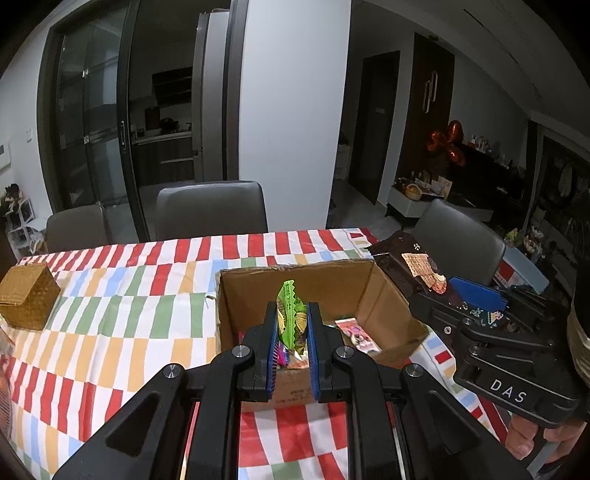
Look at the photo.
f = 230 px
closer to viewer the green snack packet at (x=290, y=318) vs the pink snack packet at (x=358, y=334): the green snack packet
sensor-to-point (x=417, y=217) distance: 7.3 ft
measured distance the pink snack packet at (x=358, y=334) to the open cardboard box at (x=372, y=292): 0.3 ft
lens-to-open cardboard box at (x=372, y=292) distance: 1.1 ft
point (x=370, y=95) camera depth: 8.4 ft
